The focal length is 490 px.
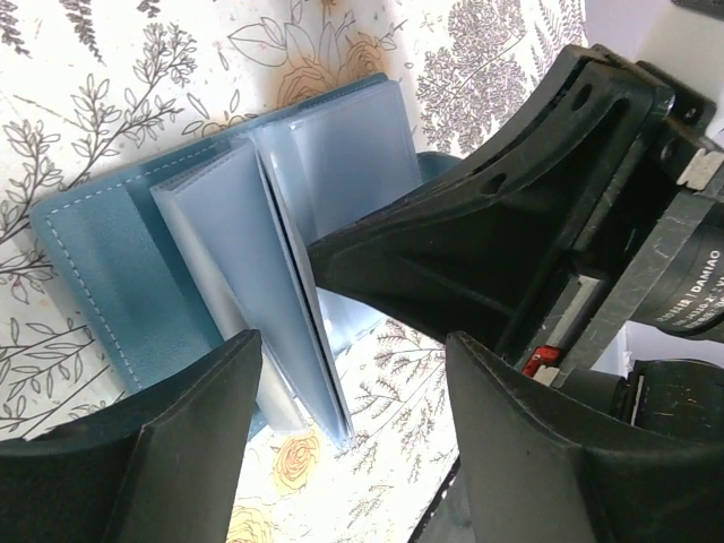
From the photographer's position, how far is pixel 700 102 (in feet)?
0.404

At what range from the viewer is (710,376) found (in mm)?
312

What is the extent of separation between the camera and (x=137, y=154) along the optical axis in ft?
0.469

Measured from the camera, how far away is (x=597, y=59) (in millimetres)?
141

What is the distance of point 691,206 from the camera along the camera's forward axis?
0.122 metres

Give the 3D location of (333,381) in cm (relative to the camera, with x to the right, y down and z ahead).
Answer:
(-1.0, 3.8, 16.6)

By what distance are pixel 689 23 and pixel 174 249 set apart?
158mm

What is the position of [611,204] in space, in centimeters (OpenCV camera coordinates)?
(7.0, -1.9, 13.6)

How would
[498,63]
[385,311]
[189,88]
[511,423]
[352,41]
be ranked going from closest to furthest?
[511,423], [189,88], [385,311], [352,41], [498,63]

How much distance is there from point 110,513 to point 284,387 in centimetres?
10.8

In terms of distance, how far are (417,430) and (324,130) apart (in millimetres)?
177

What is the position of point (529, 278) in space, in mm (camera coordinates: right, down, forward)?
(54, 2, 156)

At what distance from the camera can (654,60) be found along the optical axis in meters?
0.142

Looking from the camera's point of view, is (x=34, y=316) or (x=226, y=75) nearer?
(x=34, y=316)

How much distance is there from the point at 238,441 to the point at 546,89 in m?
0.138

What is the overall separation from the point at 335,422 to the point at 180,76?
4.88 inches

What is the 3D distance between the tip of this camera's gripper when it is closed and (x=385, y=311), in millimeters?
35

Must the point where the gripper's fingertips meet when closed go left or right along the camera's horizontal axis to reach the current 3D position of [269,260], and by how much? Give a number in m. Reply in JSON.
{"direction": "left", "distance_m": 0.027}

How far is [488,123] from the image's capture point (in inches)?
12.27

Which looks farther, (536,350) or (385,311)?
(385,311)

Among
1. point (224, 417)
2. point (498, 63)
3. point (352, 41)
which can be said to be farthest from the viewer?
point (498, 63)

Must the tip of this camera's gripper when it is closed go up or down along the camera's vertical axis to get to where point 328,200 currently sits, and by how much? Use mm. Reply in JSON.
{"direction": "up", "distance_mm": 48}

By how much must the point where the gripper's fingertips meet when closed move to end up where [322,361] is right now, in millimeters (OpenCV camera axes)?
(-11, 10, 14)

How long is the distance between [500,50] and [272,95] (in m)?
0.201

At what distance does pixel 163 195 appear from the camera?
13.8 cm

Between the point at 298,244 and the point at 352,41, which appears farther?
the point at 352,41

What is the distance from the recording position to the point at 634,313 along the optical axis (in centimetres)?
15.6
